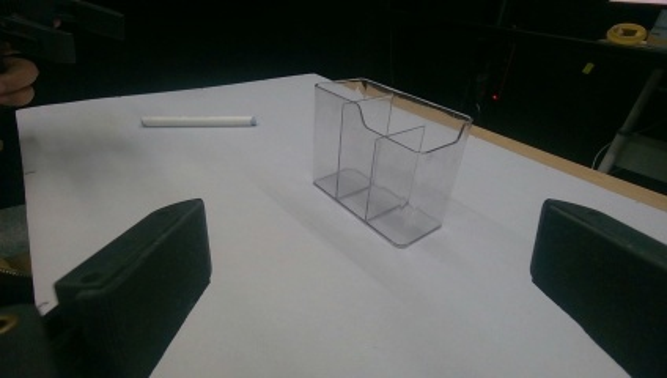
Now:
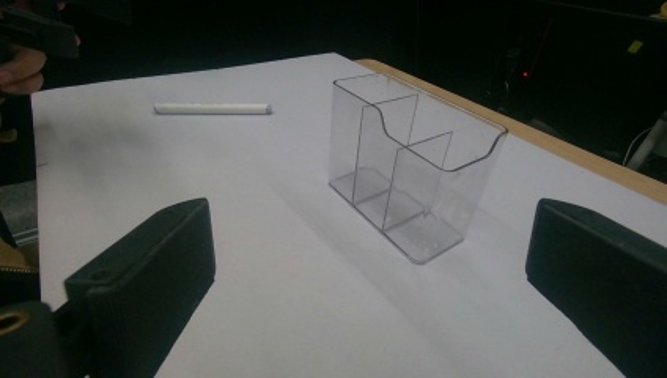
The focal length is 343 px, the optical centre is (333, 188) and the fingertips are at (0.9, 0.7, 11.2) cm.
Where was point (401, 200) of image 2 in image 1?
[381, 195]
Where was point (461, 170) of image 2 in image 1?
[434, 152]
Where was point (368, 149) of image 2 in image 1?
[348, 151]
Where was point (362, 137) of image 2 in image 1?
[343, 134]
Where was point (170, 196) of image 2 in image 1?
[160, 199]
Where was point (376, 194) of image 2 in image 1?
[358, 190]
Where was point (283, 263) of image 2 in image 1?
[274, 253]
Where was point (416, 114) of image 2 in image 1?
[392, 111]
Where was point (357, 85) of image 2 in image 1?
[338, 87]
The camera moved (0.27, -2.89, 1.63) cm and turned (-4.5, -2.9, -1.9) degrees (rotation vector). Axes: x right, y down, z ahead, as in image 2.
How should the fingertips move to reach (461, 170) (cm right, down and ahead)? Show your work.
Match in image 1: (434, 152)
Lens distortion: small
Corrected for the turn = (434, 152) rotated by (4.5, 2.9, 1.9) degrees = (456, 127)
Disparity in y = 127 − 170 = -43 px
Pixels from centre = 127 − 188 = -61 px
Depth = (focal length × move down − pixels from centre × move ahead) / disparity = (343 × (-2.89) − (-61) × 1.63) / (-43) = (-991.27 − (-99.43)) / (-43) = -891.84 / (-43) = 20.7 cm
Right of the camera = (x − centre x) × depth / focal length = (461 − 333) × 20.7 / 343 = 7.7 cm
Down from the camera = (y − centre y) × depth / focal length = (170 − 188) × 20.7 / 343 = -1.1 cm
From the fingertips = (right, down, depth) − fingertips = (7.7, -1.1, 20.7) − (0.9, 0.7, 11.2) = (6.8, -1.8, 9.5) cm
Would the fingertips close on that exact spot? no
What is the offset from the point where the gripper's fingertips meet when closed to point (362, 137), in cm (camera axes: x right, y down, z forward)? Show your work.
Match in image 1: (343, 134)
Lens distortion: small
Corrected for the turn = (343, 134) rotated by (4.5, 2.9, 1.9) degrees = (363, 106)
Disparity in y = 106 − 137 = -31 px
Pixels from centre = 106 − 188 = -82 px
Depth = (focal length × move down − pixels from centre × move ahead) / disparity = (343 × (-2.89) − (-82) × 1.63) / (-31) = (-991.27 − (-133.66)) / (-31) = -857.61 / (-31) = 27.7 cm
Right of the camera = (x − centre x) × depth / focal length = (362 − 333) × 27.7 / 343 = 2.3 cm
Down from the camera = (y − centre y) × depth / focal length = (137 − 188) × 27.7 / 343 = -4.1 cm
From the fingertips = (right, down, depth) − fingertips = (2.3, -4.1, 27.7) − (0.9, 0.7, 11.2) = (1.4, -4.8, 16.5) cm
Would the fingertips close on that exact spot? no
